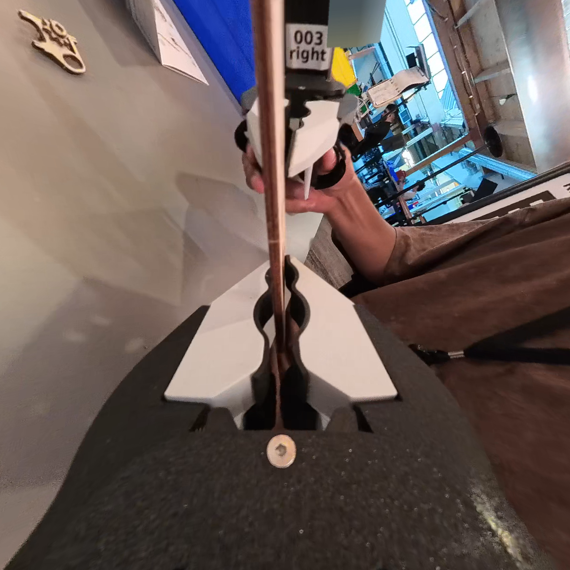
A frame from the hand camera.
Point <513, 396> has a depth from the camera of 21.4 centimeters.
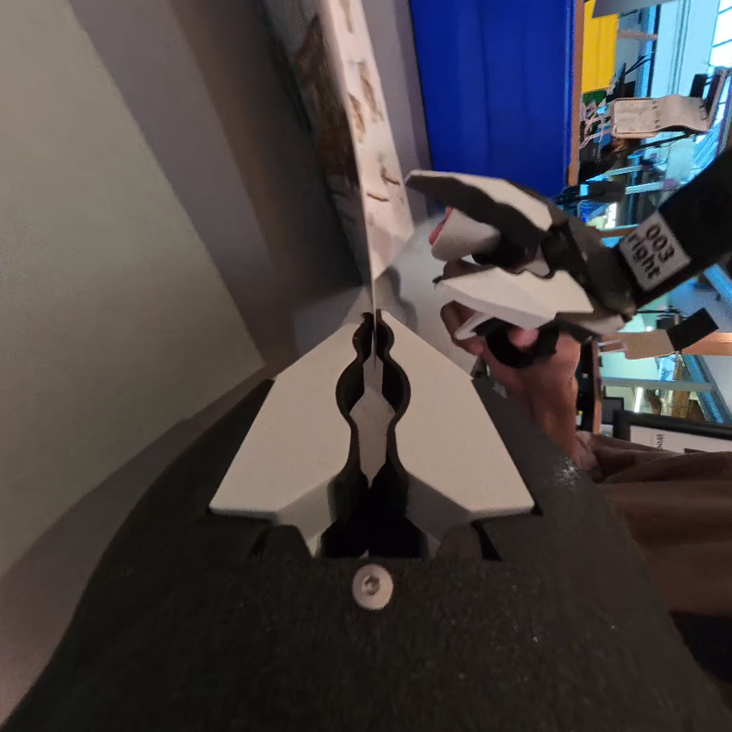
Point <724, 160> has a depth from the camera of 15.9 centimeters.
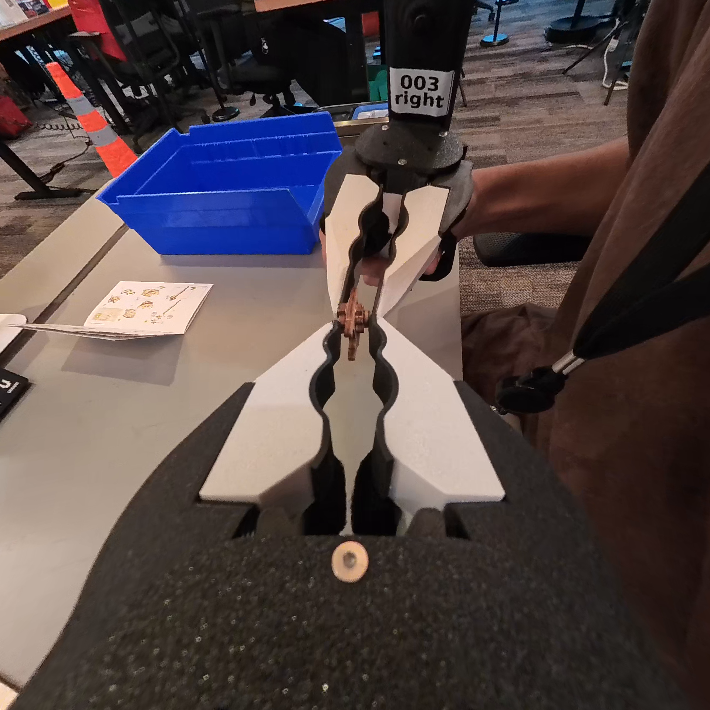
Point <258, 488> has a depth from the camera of 6.5 centimeters.
